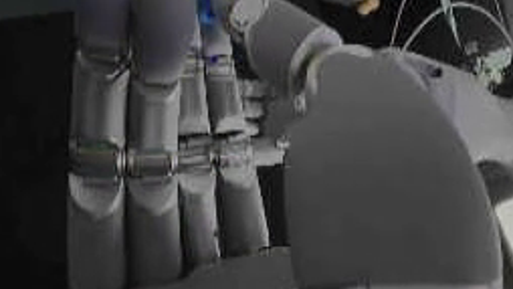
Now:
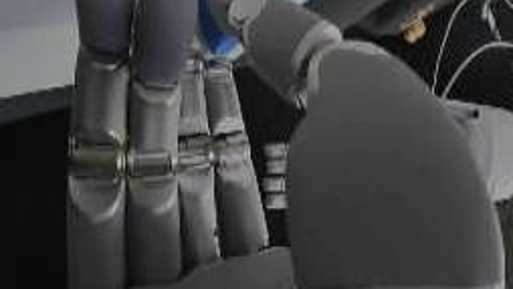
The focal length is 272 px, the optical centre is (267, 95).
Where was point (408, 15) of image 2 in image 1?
out of view
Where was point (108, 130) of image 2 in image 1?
moved
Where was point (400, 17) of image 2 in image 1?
out of view
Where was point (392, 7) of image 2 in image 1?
out of view
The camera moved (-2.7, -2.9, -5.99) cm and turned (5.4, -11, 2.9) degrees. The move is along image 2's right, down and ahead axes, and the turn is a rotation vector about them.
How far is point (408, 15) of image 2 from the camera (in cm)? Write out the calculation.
Same point in image 1: out of view, so can't triangulate
Depth: about 127.3 cm
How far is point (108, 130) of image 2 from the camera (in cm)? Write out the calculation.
Same point in image 1: it moved, so can't triangulate
Depth: about 7.5 cm
